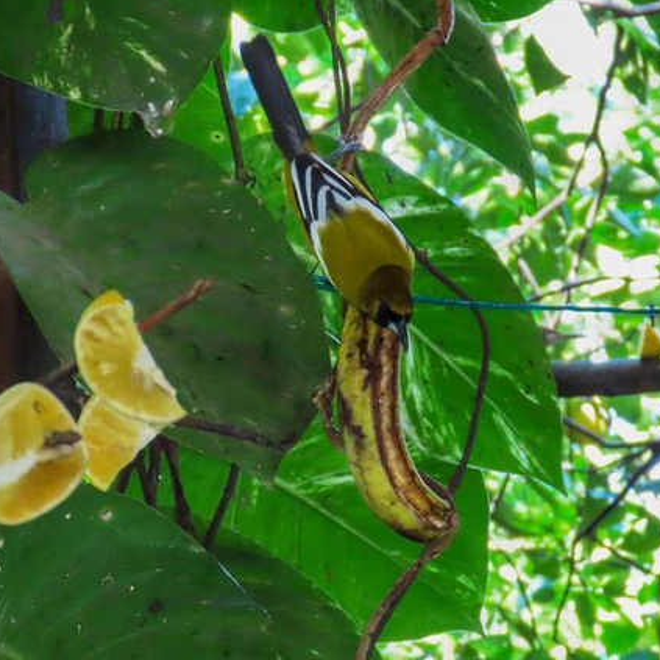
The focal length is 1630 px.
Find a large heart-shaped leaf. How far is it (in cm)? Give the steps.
Position in the image: (155, 262)
Edge pixels: (36, 163), (311, 403)
Size in pixels = √((311 − 36)² + (403 − 163)²) = 365 px
Physical size ≈ 20.4 cm
Distance from the camera = focal length × physical size / size in pixels = 1630 × 20.4 / 365 = 91.1 cm
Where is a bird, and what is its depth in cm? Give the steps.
Position in the image: (336, 208)
Edge pixels: (245, 42), (408, 348)
Size in pixels = √((408 − 245)² + (348 − 42)²) = 347 px
Physical size ≈ 20.6 cm
Distance from the camera = focal length × physical size / size in pixels = 1630 × 20.6 / 347 = 96.8 cm
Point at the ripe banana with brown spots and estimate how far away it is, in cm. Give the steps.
Position in the image: (383, 436)
Edge pixels: (345, 308), (423, 542)
Size in pixels = √((423 − 345)² + (542 − 308)²) = 247 px
Physical size ≈ 12.9 cm
Distance from the camera = focal length × physical size / size in pixels = 1630 × 12.9 / 247 = 85.1 cm
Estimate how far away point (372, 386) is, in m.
0.863
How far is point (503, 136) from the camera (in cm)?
109.4
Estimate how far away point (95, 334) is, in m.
0.668
